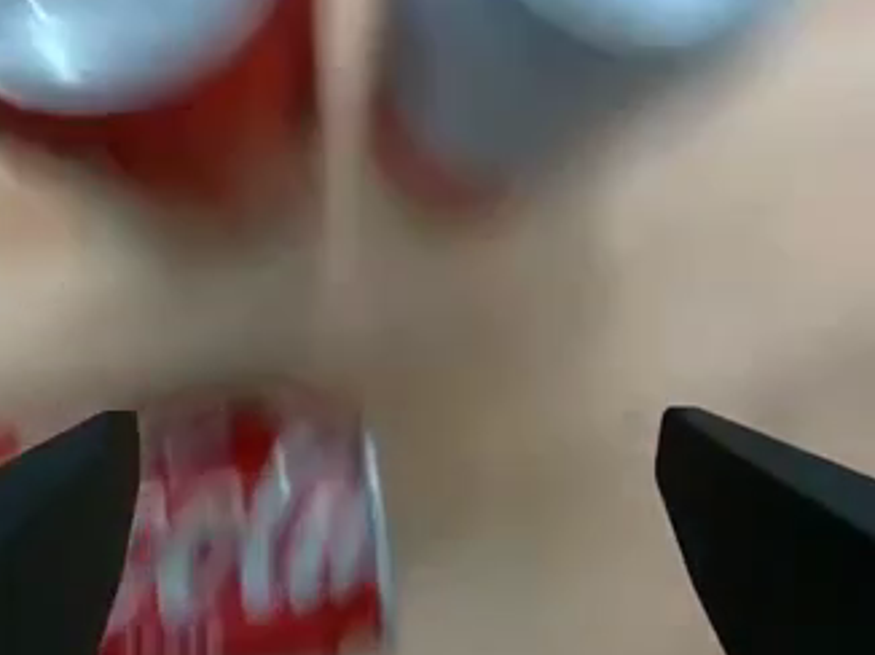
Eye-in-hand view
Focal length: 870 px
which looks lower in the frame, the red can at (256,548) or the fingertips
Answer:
The red can at (256,548) is lower in the frame.
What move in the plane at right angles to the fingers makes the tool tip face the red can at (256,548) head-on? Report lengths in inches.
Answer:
To center the red can at (256,548) on the tool axis, the gripper moves 0.9 in left and 1.8 in down.
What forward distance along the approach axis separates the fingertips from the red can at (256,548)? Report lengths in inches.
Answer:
Along the tool axis, the red can at (256,548) sits beyond the tool tip by 1.6 in.
